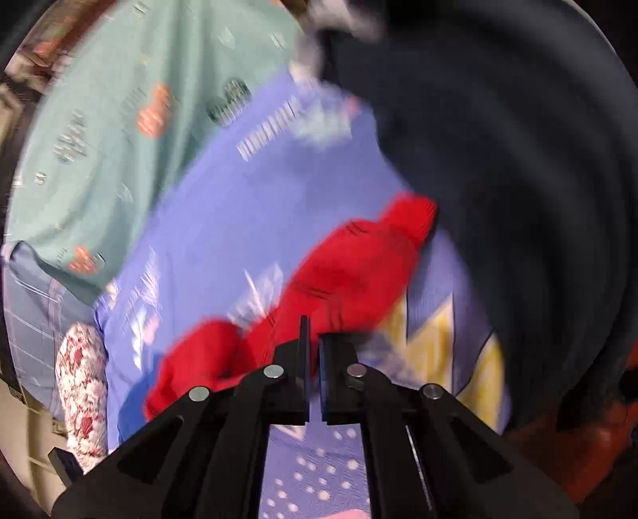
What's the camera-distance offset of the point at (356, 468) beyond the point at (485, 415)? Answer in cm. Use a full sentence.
The point at (356, 468) is farther from the camera than the point at (485, 415) by 2.1 cm.
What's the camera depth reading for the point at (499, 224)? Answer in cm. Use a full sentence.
From the lens, the point at (499, 224) is about 10.0 cm away.
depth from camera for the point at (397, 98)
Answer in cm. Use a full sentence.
The range from the camera to the point at (397, 98) is 16.6 cm.
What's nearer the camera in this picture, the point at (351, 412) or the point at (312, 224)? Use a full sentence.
Looking at the point at (351, 412) and the point at (312, 224), the camera sits closer to the point at (351, 412).
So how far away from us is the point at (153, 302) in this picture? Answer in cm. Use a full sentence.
Seen from the camera, the point at (153, 302) lies at a depth of 46.3 cm.
